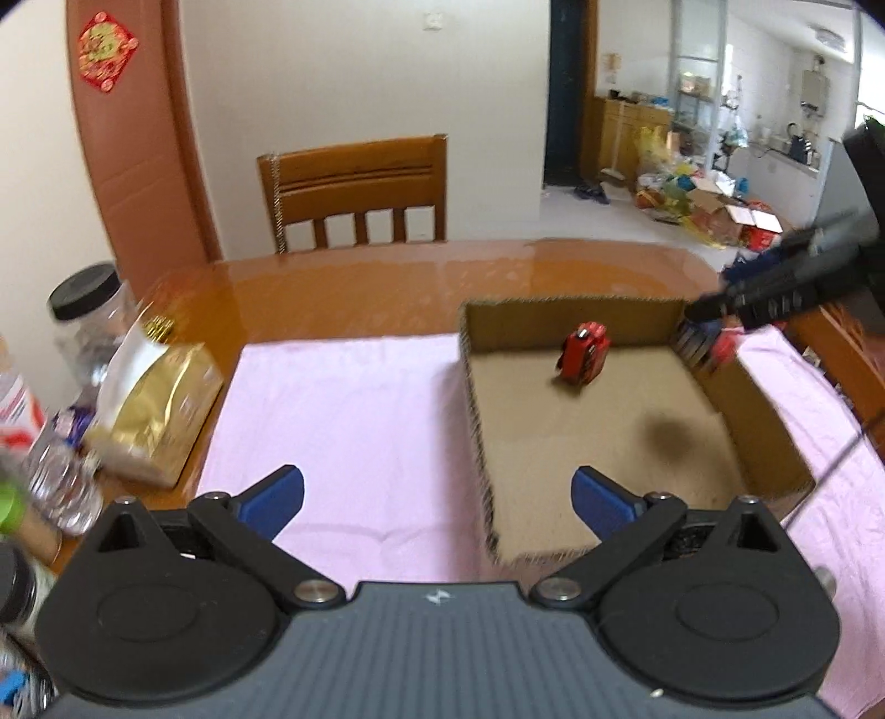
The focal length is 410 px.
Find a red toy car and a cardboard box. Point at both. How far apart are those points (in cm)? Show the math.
Red toy car: pixel (585, 348), depth ≈ 33.6 cm
Cardboard box: pixel (705, 438), depth ≈ 30.9 cm
Difference in the image plane ≈ 13.8 cm
Depth difference = 33.6 - 30.9 = 2.7 cm
Straight-line distance = sqrt(difference in the image plane^2 + depth difference^2) = sqrt(13.8^2 + 2.7^2) = 14.1 cm
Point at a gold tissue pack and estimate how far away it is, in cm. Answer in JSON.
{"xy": [158, 392], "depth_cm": 30.1}
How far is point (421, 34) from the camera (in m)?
1.406
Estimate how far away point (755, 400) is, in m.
0.273
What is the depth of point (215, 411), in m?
0.364
